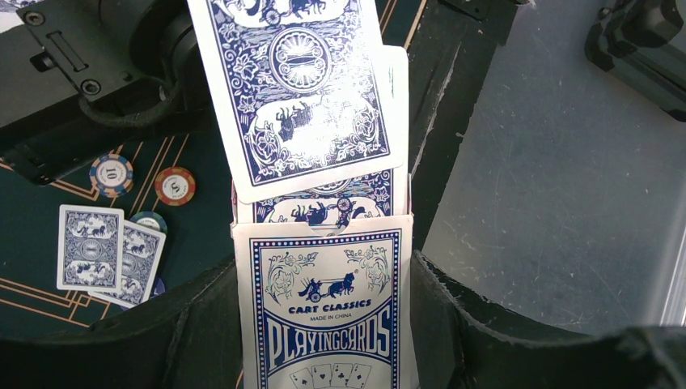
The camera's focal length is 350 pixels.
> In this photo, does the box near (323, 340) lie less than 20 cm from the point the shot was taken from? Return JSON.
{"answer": true}
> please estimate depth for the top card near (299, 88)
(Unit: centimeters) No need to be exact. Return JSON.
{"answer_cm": 12}
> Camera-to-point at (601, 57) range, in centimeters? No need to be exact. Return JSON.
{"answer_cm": 49}
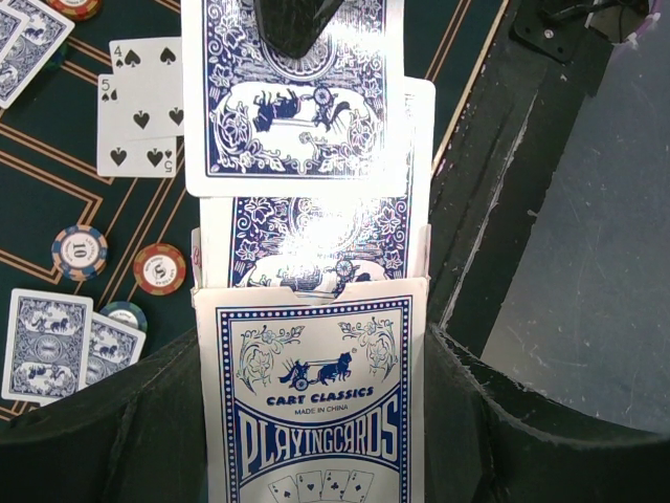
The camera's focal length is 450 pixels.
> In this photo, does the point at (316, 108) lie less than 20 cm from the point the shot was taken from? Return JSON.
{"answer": true}
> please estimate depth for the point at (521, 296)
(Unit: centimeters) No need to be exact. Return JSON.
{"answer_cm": 43}
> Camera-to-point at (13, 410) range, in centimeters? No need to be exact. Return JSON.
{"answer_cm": 35}
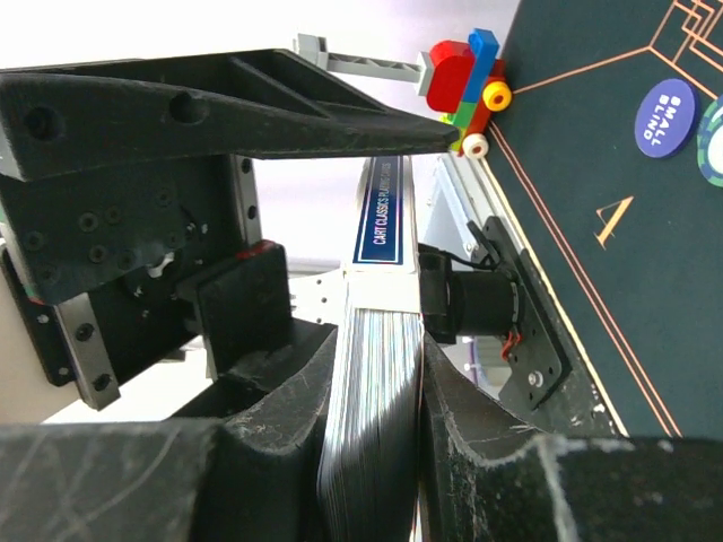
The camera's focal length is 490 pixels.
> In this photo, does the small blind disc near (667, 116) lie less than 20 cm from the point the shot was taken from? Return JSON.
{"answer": false}
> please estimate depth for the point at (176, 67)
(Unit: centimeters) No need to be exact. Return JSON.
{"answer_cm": 15}
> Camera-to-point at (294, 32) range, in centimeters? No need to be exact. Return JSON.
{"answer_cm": 56}
